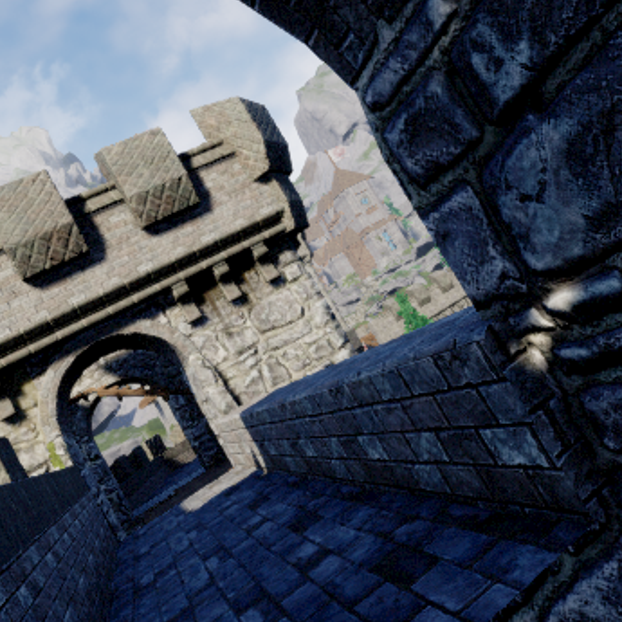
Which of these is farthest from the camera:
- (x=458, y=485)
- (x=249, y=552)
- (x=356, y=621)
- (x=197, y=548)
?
(x=197, y=548)

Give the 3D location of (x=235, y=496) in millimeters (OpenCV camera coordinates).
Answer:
(-1161, 2820, 8844)

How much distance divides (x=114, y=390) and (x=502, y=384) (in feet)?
56.5

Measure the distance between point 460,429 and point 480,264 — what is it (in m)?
1.07

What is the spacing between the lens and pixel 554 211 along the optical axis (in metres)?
2.29

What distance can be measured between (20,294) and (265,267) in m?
5.05

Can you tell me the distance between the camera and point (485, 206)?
2591 millimetres

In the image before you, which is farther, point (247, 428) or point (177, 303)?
point (177, 303)

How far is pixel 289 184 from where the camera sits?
13635mm

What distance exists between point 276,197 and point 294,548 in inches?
371

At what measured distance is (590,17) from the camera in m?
1.80

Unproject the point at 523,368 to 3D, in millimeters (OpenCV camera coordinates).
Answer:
(1020, 274, 2796)

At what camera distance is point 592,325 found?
2.41 m

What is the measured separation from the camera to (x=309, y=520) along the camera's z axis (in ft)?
18.0

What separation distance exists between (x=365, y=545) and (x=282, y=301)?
9.30 meters

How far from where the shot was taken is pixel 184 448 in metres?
29.7

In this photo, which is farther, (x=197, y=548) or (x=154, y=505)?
(x=154, y=505)

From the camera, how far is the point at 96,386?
62.3 ft

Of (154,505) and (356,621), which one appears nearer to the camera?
(356,621)

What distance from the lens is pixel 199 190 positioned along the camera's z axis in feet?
41.5

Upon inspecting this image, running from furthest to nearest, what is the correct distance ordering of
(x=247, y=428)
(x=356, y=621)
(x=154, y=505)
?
(x=154, y=505)
(x=247, y=428)
(x=356, y=621)

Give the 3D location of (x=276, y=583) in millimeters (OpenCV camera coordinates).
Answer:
(-257, 2008, 4313)

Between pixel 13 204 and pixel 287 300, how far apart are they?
5.91 meters
